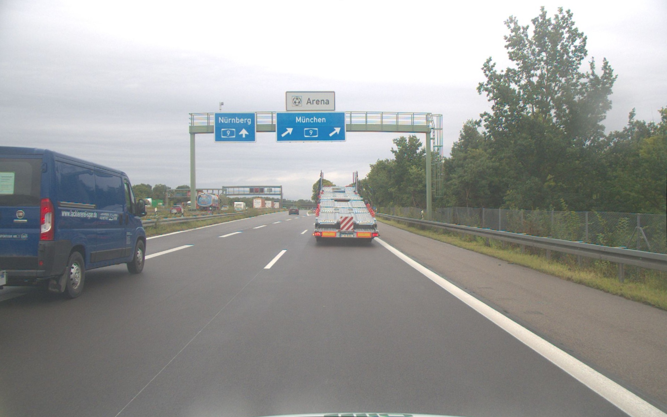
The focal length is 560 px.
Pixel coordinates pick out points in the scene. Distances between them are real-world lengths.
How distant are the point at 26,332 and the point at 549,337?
20.4 feet

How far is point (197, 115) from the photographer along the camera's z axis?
4465 cm

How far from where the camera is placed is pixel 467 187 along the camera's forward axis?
3943cm

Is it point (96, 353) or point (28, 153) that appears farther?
point (28, 153)

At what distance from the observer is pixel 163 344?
20.1 feet

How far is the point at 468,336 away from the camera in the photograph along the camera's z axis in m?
6.69

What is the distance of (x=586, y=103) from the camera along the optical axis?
2760 centimetres

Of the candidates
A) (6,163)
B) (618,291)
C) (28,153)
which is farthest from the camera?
(618,291)

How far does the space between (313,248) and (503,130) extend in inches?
586

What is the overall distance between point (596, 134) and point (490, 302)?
2401 centimetres

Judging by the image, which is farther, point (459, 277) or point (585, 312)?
point (459, 277)

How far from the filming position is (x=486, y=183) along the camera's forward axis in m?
37.6

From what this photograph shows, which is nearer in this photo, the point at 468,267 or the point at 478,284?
the point at 478,284

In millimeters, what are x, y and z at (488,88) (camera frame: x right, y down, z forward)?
(7656, -5709, 28728)

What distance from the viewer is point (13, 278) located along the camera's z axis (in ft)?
22.5

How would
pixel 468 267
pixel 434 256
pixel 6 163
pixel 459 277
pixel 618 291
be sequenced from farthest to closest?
pixel 434 256, pixel 468 267, pixel 459 277, pixel 618 291, pixel 6 163

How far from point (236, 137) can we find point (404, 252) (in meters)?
27.7

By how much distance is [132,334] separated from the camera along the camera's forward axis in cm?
664

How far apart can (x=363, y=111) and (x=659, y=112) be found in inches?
861

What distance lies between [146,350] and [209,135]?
39455 mm

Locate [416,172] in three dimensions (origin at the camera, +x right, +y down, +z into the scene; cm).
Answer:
(1046, -413, 7544)

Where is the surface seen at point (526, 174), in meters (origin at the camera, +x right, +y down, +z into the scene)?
(9.80, -1.54, 29.28)

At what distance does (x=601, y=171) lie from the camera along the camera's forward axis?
28.5 meters
